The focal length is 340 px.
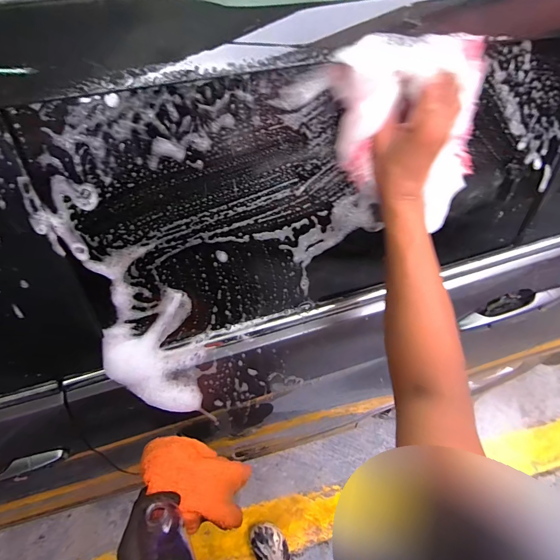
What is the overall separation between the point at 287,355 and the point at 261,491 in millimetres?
1150

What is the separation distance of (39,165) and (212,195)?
179 mm

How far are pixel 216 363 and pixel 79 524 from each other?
53.94 inches

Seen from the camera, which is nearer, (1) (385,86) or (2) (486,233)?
(1) (385,86)

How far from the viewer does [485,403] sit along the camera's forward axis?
71.06 inches

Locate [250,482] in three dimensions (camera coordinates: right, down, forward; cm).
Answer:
(-12.5, 86.0, 144.3)

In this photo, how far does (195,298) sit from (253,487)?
1.270 meters

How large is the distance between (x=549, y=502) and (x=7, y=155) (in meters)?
2.199

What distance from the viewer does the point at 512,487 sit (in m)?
1.662

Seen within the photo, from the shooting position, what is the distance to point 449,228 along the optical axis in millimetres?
572

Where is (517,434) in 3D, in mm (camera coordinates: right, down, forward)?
(1165, 758, 1669)

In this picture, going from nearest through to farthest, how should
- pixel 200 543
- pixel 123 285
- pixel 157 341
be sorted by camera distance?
pixel 123 285 < pixel 157 341 < pixel 200 543

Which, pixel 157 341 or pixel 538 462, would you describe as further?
pixel 538 462

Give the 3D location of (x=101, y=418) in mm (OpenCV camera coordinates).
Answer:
(-422, 328, 805)

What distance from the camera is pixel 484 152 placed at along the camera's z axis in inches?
19.24

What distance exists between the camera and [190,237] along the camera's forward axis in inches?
17.36

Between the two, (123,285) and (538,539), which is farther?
(538,539)

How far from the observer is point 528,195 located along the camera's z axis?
1.843 ft

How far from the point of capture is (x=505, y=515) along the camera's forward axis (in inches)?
66.53

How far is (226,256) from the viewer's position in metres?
0.473

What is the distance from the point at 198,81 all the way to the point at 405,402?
40.6cm

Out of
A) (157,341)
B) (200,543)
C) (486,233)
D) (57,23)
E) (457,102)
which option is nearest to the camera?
(57,23)

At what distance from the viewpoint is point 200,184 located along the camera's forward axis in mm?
405
